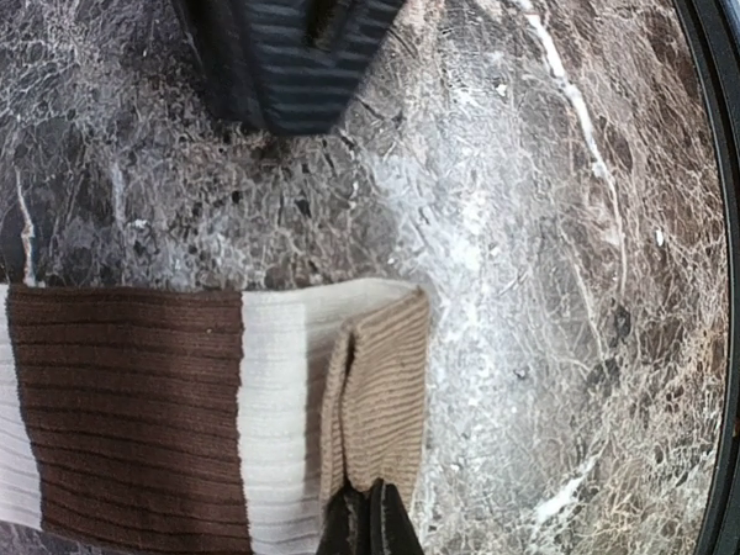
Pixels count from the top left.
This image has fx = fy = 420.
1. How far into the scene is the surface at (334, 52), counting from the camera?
0.070 m
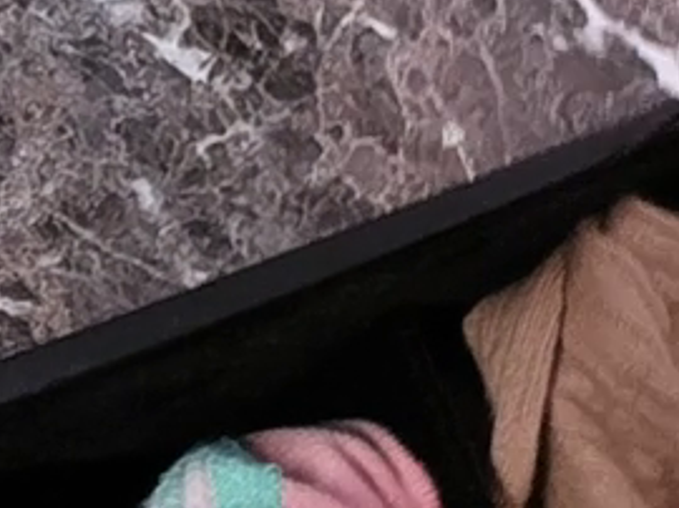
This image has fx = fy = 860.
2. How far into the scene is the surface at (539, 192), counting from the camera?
0.127 m
